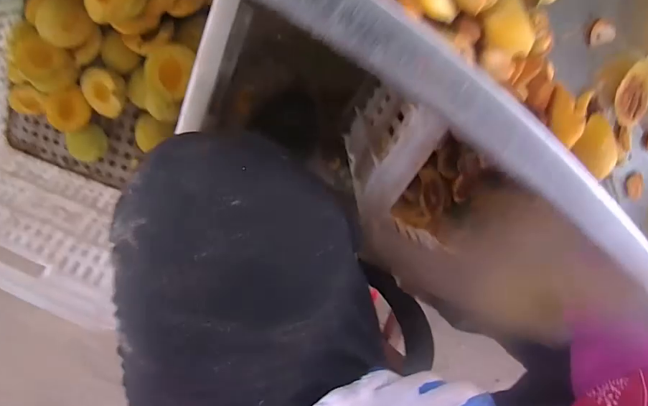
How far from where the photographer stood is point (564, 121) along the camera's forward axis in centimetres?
17.5

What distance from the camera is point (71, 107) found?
540 mm

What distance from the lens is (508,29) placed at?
0.500 ft

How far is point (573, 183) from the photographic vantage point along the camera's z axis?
15.7 cm

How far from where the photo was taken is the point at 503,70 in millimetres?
156

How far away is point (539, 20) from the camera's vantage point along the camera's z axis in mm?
172

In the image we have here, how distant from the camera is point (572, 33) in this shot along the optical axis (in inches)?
7.10

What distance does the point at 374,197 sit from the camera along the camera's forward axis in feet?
1.20

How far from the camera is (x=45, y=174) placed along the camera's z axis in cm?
56.9
